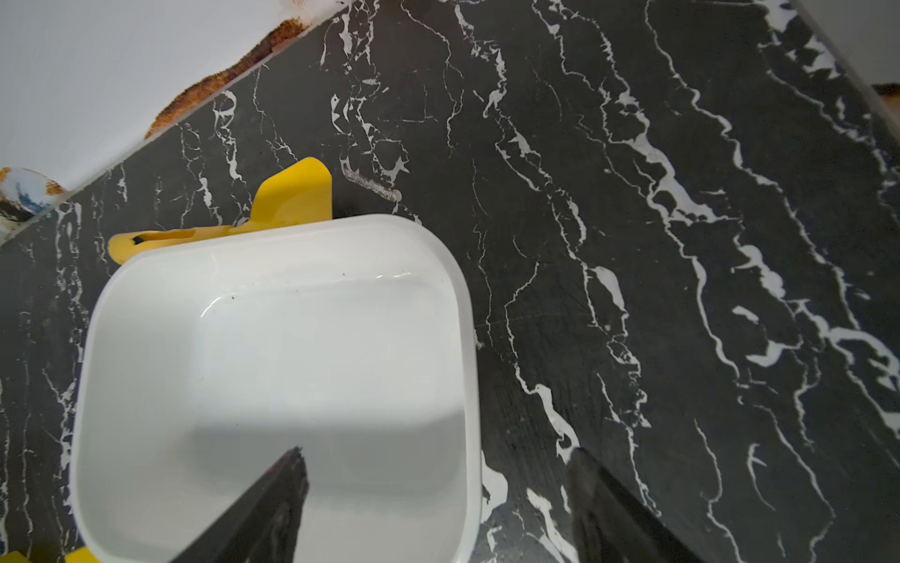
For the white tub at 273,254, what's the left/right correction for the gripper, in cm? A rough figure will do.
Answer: left by 11 centimetres
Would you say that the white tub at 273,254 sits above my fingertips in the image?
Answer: yes
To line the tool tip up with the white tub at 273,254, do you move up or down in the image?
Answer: up
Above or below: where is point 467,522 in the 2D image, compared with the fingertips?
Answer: below
